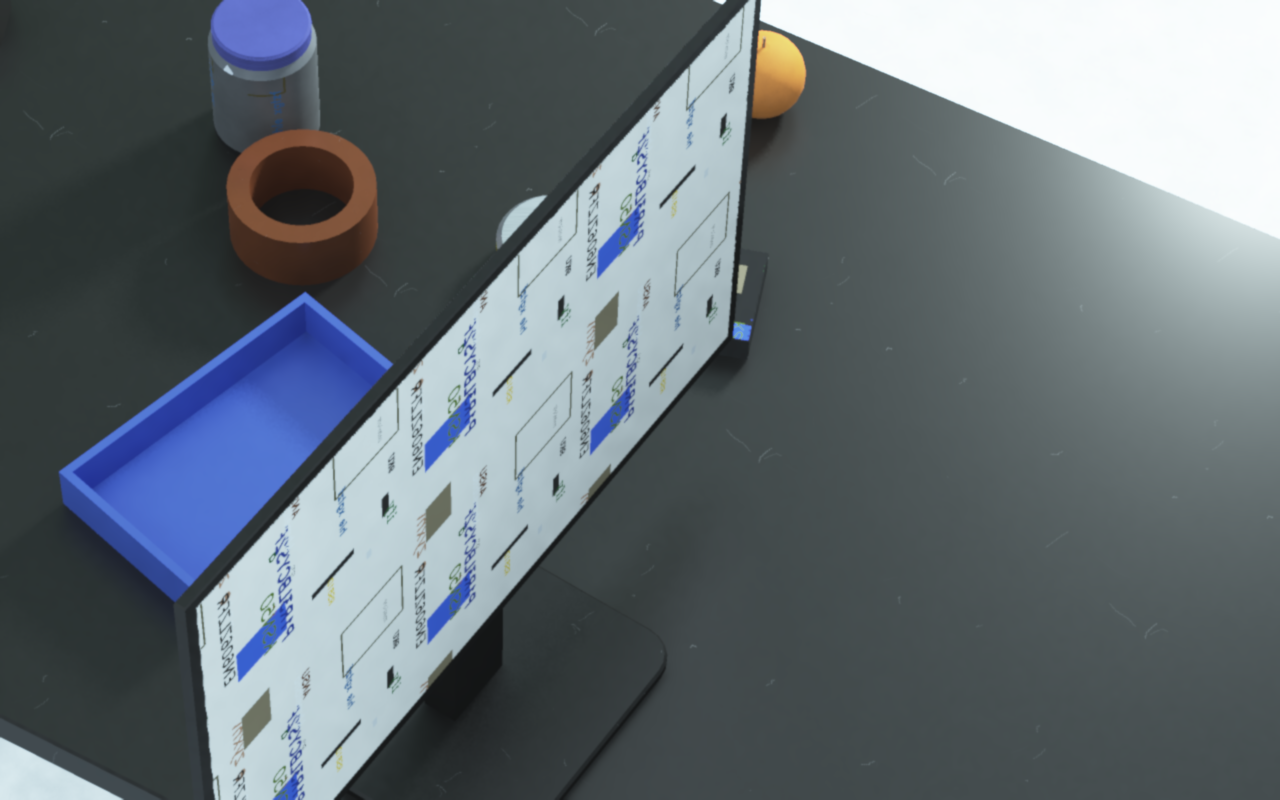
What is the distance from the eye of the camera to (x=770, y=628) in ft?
8.812

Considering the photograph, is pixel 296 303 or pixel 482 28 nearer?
pixel 296 303

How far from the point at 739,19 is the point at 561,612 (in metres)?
0.469

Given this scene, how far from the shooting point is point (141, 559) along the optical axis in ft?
8.800

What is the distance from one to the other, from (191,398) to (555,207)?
0.536 m

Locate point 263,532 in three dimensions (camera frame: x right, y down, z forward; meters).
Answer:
(-0.207, 0.073, 2.165)

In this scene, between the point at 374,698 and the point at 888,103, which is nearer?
the point at 374,698

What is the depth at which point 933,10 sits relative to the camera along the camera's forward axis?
13.740 feet

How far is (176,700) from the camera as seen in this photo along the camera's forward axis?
2634mm

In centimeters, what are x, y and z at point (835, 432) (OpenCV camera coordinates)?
(13.9, 2.3, 279.1)

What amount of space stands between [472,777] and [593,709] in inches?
3.81

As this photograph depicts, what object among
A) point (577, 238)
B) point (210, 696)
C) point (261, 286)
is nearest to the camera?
point (210, 696)

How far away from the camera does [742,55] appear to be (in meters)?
2.459

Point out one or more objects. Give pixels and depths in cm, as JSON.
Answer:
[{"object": "monitor", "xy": [474, 481], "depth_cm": 240.8}]

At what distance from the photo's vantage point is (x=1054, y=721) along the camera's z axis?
8.686 ft

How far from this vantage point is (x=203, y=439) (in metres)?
2.764

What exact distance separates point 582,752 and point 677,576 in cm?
16.4

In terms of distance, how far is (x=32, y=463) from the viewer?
2.750 m
